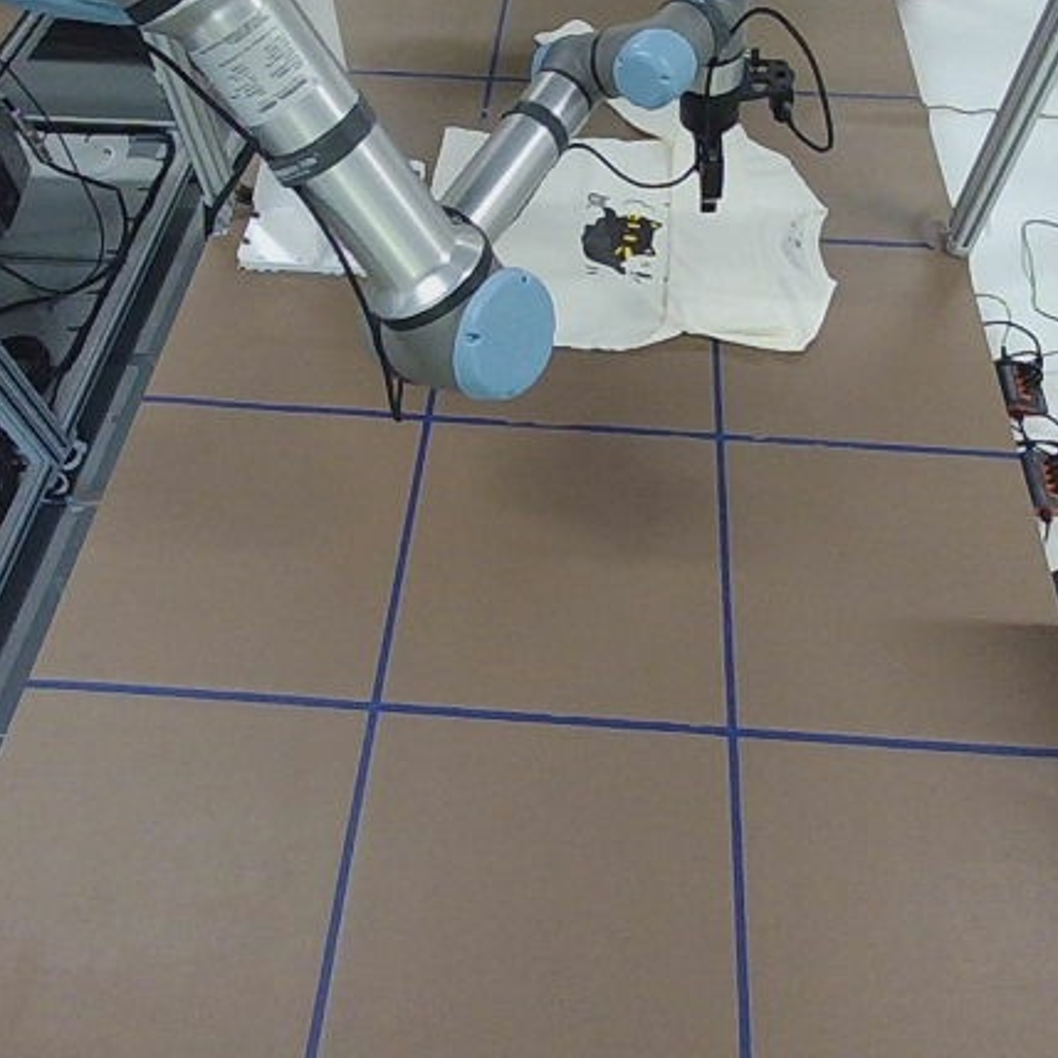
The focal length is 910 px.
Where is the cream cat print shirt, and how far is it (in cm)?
(624, 245), 145.2 cm
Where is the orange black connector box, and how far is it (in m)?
(1024, 389), 1.377 m
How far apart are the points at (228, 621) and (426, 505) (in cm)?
27.4
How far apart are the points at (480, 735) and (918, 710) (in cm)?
49.0
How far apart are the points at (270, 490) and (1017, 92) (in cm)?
111.7
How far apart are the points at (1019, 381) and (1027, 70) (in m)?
0.444
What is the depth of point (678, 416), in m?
1.260
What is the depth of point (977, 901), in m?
0.910
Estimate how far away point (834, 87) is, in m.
1.697
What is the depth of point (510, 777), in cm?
97.6
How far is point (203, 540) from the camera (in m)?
1.146
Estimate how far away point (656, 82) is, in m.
0.912
